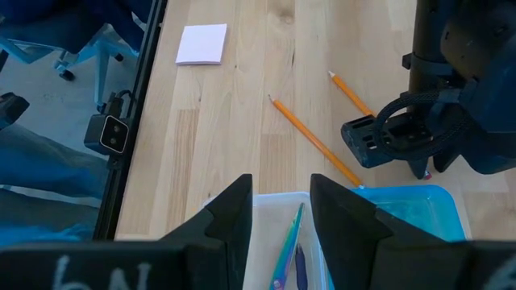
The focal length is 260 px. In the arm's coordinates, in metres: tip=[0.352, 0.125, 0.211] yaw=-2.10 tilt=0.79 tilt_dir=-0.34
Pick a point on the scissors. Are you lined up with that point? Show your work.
Scissors: at (288, 246)
Going straight down, the gripper lands at: (297, 235)
Gap right in the picture ≈ -0.011 m
Gap up in the picture ≈ -0.013 m
Picture right, in the arm's axes = (cos(yaw), sin(yaw)) = (cos(-2.10), sin(-2.10)) = (-0.505, -0.863)
Picture up, in the arm's axes = (-sin(yaw), cos(yaw)) = (0.863, -0.505)
Move = gap right * picture right + gap up * picture up = -0.011 * (-0.505, -0.863) + (-0.013) * (0.863, -0.505) = (-0.006, 0.016) m
Target = tip + move = (0.352, 0.125) + (-0.006, 0.016) = (0.346, 0.141) m
Length of the move = sqrt((-0.006)^2 + 0.016^2) = 0.017 m
Lined up (within 0.02 m)? 0.017 < 0.02, so yes
